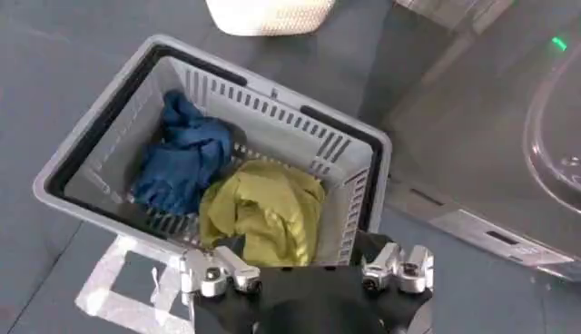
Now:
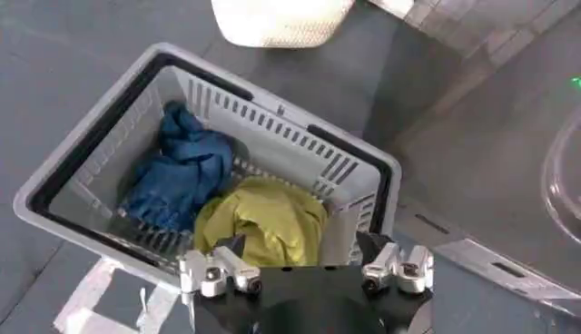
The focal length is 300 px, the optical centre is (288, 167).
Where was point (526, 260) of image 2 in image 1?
[519, 228]
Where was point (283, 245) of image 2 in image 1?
[283, 221]
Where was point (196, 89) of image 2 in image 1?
[193, 78]
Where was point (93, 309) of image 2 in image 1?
[110, 288]
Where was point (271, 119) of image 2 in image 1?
[266, 103]
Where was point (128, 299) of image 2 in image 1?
[142, 278]
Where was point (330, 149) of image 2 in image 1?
[323, 128]
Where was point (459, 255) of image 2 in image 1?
[454, 226]
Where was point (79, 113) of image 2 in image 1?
[84, 108]
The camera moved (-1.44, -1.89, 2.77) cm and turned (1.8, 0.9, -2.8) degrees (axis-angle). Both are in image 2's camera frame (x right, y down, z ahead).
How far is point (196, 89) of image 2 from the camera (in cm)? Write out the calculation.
Match in image 1: (193, 78)
Lens distortion: small
With the camera's turn undone = (193, 78) rotated by (-1.8, -0.9, 2.8) degrees = (193, 83)
Disparity in y = 83 - 89 = -6 px, too small to triangulate
Depth ≈ 53.9 cm
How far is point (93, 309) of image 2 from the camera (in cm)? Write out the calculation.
Match in image 1: (110, 288)
Lens distortion: small
With the camera's turn undone = (110, 288) rotated by (-1.8, -0.9, 2.8) degrees = (95, 291)
Disparity in y = 291 - 309 = -18 px
Pixels from centre = 291 - 167 = 124 px
Depth = (focal length · move down - pixels from centre · move ahead) / disparity = (300 · (-1.89) - 124 · 2.77) / (-18) = (-567 - 343.48) / (-18) = -910.48 / (-18) = 50.6 cm
